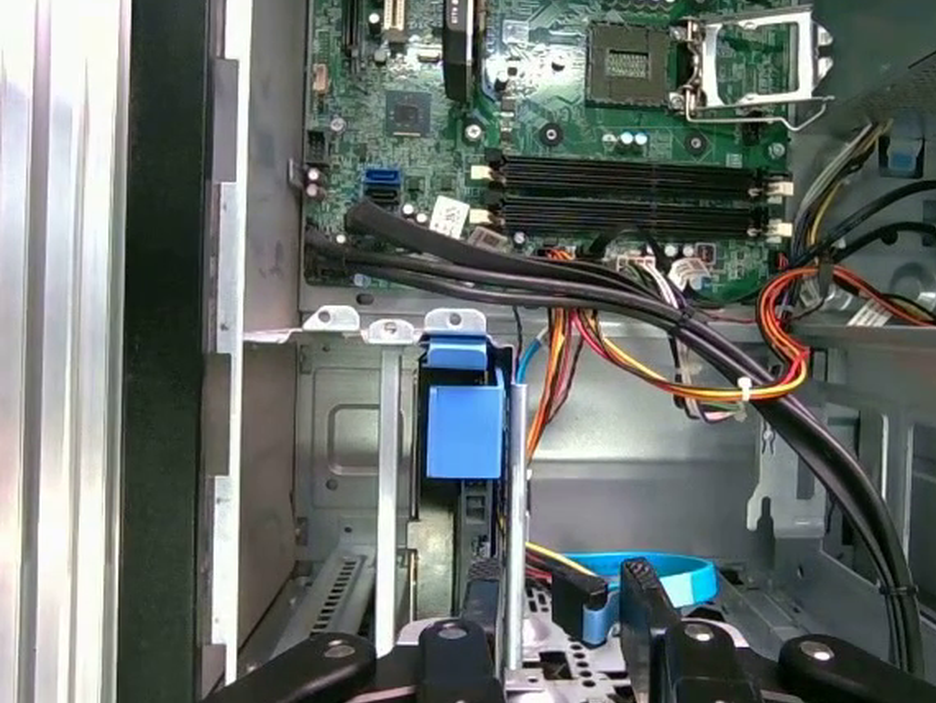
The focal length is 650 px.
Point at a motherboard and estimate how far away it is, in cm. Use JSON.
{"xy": [498, 68], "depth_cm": 32.5}
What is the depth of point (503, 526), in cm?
19.7
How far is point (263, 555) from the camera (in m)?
0.259
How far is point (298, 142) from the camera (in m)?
0.309
